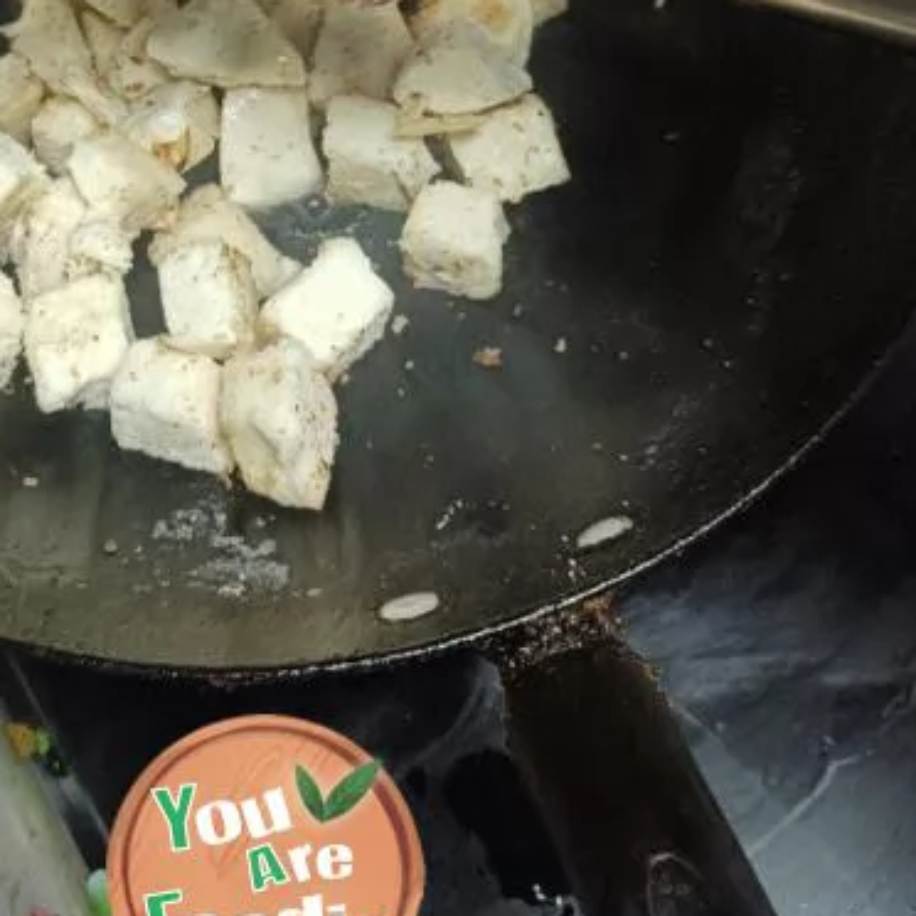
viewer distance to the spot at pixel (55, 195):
0.582 m
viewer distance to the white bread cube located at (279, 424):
0.526 m
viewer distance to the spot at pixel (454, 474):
0.540 m
